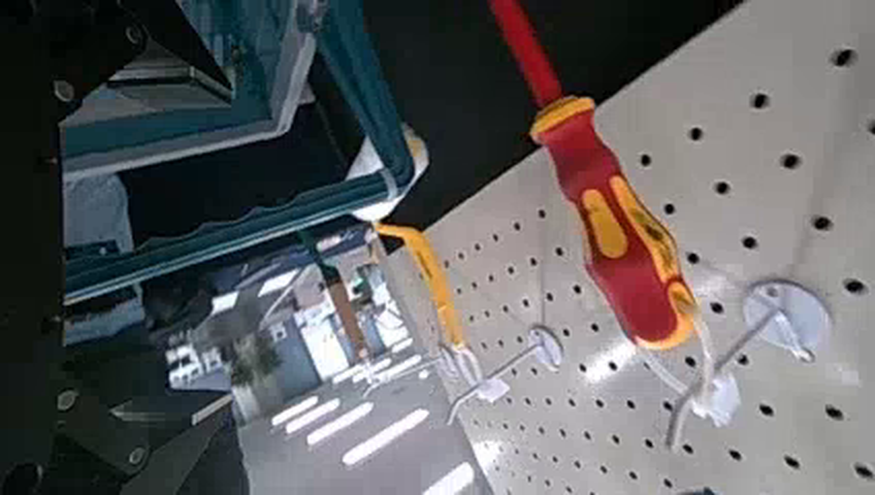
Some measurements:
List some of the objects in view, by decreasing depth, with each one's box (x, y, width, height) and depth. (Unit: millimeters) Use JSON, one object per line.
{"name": "white pegboard hook", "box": [448, 324, 115, 101], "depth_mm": 368}
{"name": "white pegboard", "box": [427, 0, 448, 495], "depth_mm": 203}
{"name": "red yellow screwdriver", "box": [489, 0, 209, 349], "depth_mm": 163}

